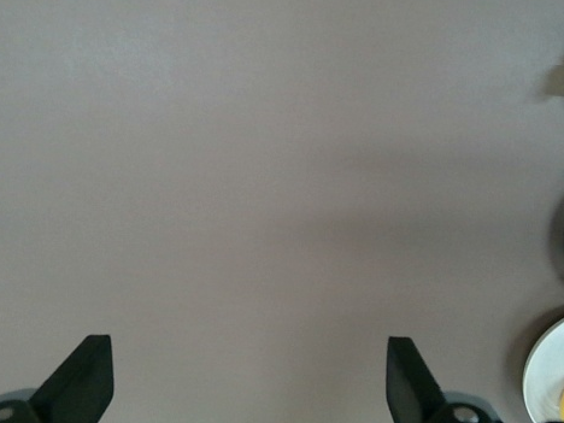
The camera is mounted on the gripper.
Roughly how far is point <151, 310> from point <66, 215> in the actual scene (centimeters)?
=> I get 17.4 centimeters.
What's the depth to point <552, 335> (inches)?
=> About 25.8 inches.
